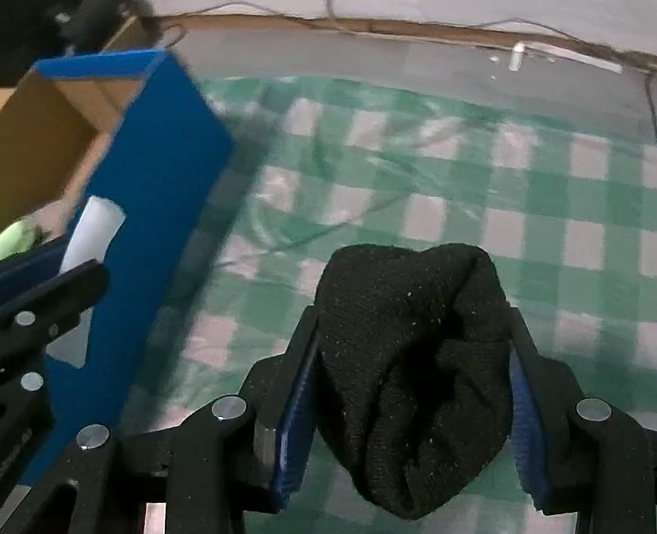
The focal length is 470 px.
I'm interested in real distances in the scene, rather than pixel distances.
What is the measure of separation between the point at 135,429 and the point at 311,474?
4.96 inches

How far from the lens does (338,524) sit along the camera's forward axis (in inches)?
10.10

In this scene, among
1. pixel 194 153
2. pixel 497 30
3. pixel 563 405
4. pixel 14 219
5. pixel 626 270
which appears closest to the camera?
pixel 563 405

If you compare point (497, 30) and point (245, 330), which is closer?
point (245, 330)

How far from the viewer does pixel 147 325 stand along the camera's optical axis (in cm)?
32.6

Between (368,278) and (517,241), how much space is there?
0.241 metres

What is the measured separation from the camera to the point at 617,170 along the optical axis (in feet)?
0.970

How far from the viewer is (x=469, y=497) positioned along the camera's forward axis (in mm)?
250

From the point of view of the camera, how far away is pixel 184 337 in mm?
315

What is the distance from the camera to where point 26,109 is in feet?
1.255

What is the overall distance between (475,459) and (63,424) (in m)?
0.266

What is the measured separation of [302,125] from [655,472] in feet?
1.149

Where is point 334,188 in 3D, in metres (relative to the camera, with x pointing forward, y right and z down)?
(0.347, 0.004, -0.059)

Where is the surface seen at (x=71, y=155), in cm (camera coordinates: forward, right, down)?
(44.6, -28.4, -10.8)

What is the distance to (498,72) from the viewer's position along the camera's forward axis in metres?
0.814

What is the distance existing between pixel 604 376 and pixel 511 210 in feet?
0.444

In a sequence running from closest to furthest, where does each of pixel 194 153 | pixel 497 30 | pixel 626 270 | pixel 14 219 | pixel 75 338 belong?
1. pixel 75 338
2. pixel 626 270
3. pixel 194 153
4. pixel 14 219
5. pixel 497 30

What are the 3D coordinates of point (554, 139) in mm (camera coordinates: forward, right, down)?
(314, 169, -94)

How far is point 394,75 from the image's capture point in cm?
87.3

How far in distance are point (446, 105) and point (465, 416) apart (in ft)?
0.978

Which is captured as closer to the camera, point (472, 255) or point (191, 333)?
point (472, 255)

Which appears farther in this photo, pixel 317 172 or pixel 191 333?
pixel 317 172

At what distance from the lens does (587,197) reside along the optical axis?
0.301 meters
